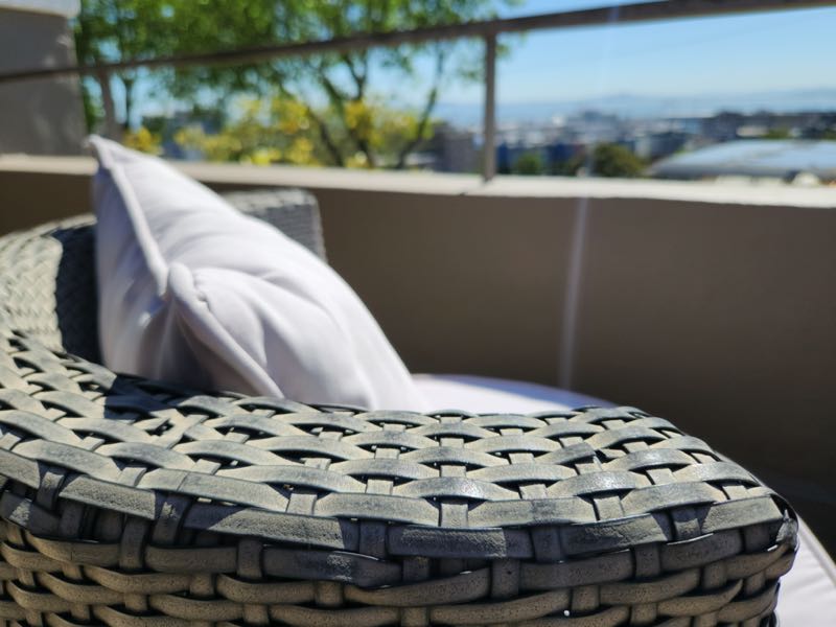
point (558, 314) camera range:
216.9 cm.
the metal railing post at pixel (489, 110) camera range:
222.0 cm.
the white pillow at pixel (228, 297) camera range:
132.2 cm.
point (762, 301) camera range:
199.6 cm.
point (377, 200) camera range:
227.9 cm.
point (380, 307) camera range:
233.6 cm.
